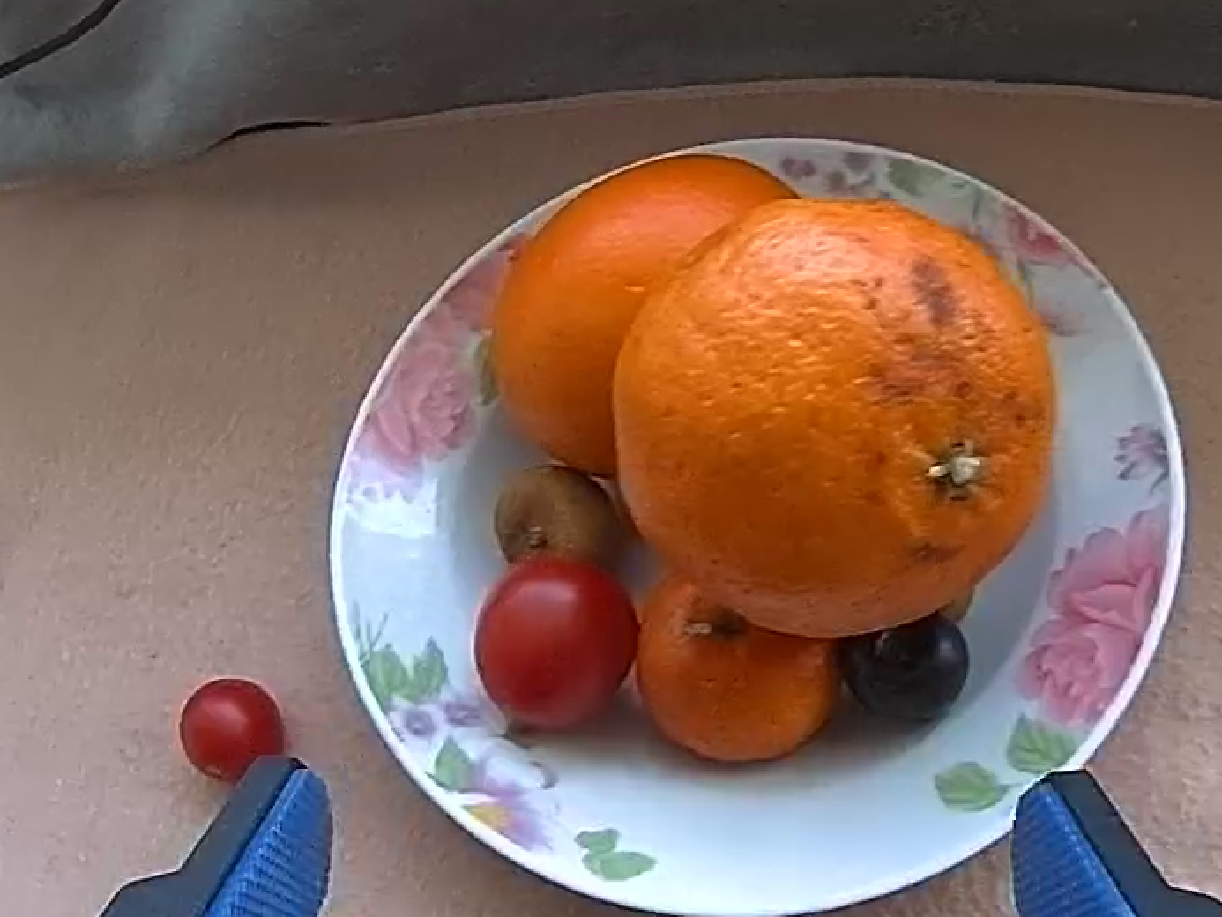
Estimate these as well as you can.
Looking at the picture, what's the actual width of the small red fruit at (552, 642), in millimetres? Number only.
31

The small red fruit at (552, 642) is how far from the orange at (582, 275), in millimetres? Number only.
71

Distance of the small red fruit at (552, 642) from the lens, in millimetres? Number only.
204

